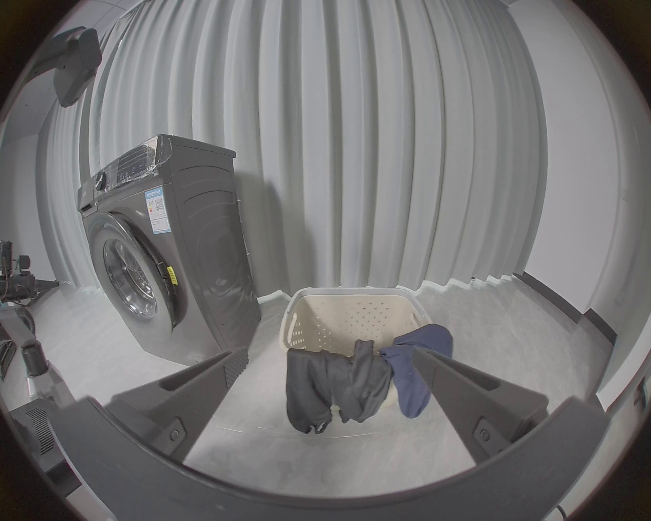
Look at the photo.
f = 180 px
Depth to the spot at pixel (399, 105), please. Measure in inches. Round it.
26 in
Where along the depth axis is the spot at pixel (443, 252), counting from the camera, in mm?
1038 mm
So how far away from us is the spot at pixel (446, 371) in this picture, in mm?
67 mm
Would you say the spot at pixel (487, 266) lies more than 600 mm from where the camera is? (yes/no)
Yes
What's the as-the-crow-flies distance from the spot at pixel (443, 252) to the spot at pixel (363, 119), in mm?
928 mm
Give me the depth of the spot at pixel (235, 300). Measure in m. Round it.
0.65 m
